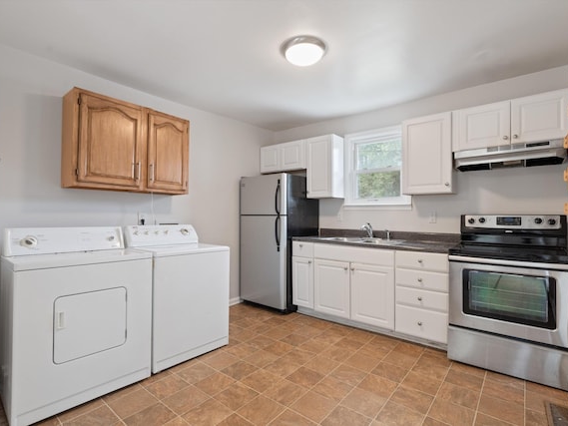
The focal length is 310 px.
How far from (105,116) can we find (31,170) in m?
0.69

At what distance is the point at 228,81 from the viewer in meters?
2.95

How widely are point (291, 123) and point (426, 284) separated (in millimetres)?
2724

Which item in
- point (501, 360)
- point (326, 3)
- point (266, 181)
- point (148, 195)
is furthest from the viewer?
point (266, 181)

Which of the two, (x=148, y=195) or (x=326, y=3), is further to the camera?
(x=148, y=195)

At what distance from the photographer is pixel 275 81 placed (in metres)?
2.94

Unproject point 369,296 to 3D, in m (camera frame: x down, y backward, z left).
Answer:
(0.83, -3.03, -0.85)

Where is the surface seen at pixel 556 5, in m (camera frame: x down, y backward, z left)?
(-1.25, -1.82, -1.64)

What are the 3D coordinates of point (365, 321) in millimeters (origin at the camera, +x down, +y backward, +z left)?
(1089, -3075, -822)

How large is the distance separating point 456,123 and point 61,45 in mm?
3299

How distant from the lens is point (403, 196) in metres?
3.48

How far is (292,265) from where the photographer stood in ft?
12.2

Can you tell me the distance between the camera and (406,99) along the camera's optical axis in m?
3.32

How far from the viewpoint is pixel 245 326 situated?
3284 mm

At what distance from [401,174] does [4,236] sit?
3.36 meters

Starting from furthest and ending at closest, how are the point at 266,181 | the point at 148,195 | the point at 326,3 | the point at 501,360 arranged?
the point at 266,181
the point at 148,195
the point at 501,360
the point at 326,3

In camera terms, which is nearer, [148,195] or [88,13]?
[88,13]

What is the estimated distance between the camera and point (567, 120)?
7.52 ft

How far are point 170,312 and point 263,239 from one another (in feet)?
5.22

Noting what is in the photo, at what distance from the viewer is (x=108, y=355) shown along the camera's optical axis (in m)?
2.10

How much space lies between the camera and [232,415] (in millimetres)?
1847

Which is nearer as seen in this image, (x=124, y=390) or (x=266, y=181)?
(x=124, y=390)

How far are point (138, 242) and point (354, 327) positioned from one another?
7.47 ft
